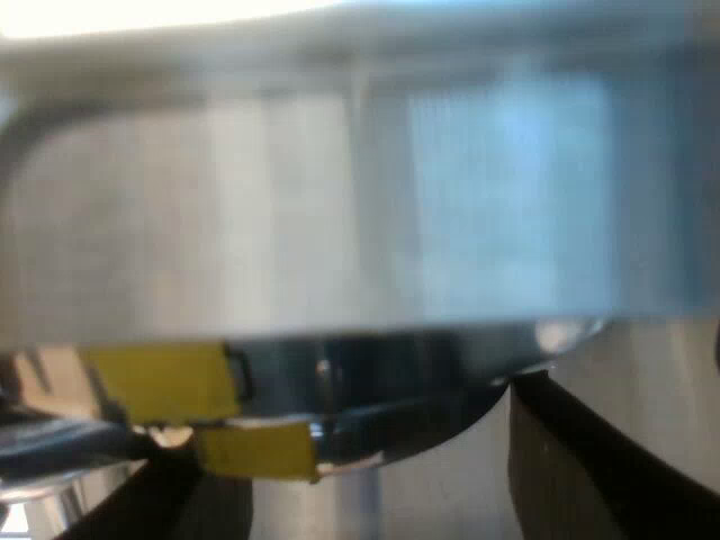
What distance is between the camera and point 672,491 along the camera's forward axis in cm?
7.7

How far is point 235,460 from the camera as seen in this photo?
86mm

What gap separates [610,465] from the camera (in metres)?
0.08

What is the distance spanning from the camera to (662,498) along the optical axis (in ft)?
0.25

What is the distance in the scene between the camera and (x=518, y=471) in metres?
0.11

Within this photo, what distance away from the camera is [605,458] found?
8.4 centimetres

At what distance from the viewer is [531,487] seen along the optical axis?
0.10m

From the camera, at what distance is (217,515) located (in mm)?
95

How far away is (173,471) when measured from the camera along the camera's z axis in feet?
0.28
